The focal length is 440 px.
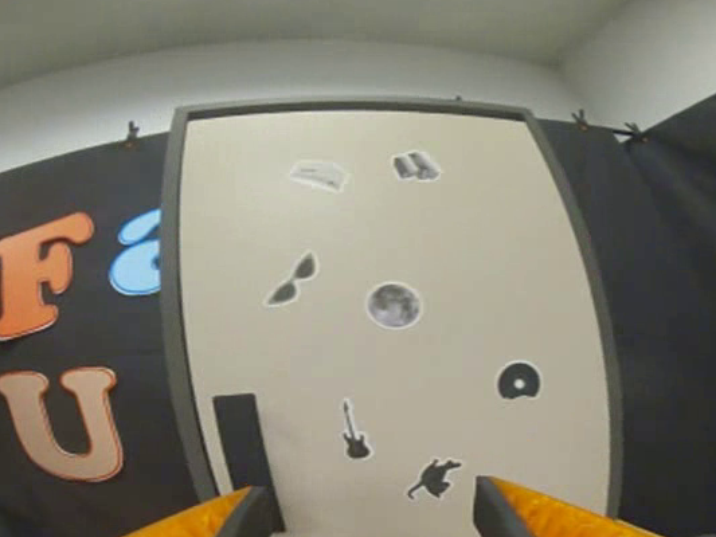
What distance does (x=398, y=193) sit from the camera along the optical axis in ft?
1.368

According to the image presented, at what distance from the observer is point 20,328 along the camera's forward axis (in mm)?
764

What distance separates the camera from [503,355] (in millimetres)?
376

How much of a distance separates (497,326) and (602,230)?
0.879 metres

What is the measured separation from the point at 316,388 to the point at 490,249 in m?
0.221

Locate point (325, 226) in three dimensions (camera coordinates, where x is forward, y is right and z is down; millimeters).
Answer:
(396, -29, -44)

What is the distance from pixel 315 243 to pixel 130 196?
0.716 meters

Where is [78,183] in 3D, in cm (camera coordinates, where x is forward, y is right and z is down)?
(89.1, -66.2, -26.7)

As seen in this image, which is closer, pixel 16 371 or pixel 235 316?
pixel 235 316

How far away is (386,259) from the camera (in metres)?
0.391

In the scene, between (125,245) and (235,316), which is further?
(125,245)

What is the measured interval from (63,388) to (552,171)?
3.168 ft

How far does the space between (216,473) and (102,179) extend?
88.7cm

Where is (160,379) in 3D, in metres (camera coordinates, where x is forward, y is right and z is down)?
(0.780, -0.393, 0.237)

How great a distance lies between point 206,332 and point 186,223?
0.117 metres

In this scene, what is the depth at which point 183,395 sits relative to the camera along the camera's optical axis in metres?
0.330

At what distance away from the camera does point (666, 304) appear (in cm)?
100.6

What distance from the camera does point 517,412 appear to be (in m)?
0.360

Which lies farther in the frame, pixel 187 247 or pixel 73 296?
pixel 73 296

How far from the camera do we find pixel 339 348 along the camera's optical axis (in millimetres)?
359

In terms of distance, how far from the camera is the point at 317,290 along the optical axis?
374 mm
